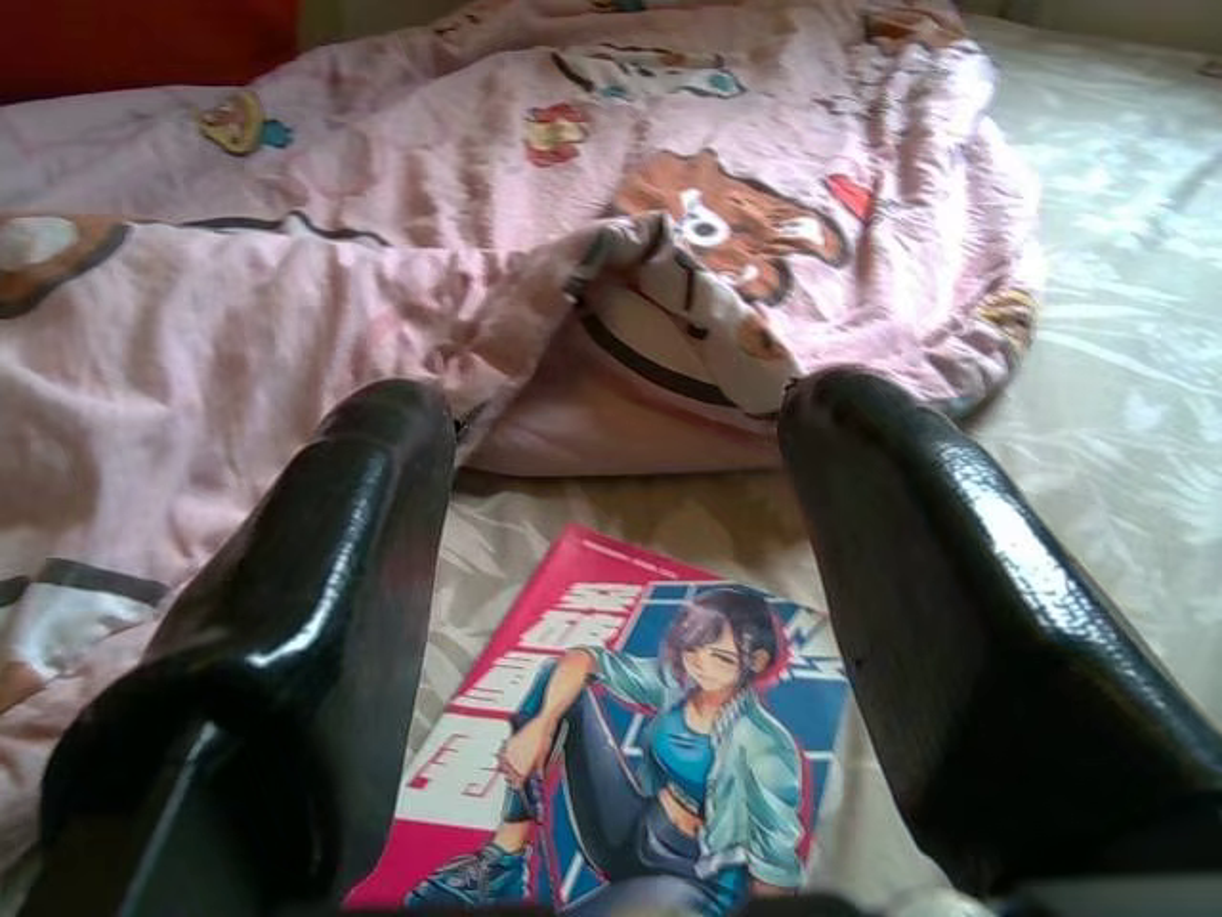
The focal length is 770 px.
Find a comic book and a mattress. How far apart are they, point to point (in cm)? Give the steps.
Comic book: at (631, 753), depth ≈ 29.3 cm
Mattress: at (1104, 428), depth ≈ 47.1 cm
Offset across the image ≈ 32.9 cm
Depth offset = 47.1 − 29.3 = 17.8 cm
Total distance = √(offset across the image² + depth offset²) = √(32.9² + 17.8²) = 37.4 cm
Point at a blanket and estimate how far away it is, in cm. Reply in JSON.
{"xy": [799, 190], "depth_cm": 65.0}
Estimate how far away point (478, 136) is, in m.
0.682
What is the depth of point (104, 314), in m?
0.365
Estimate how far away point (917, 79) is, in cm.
80.8
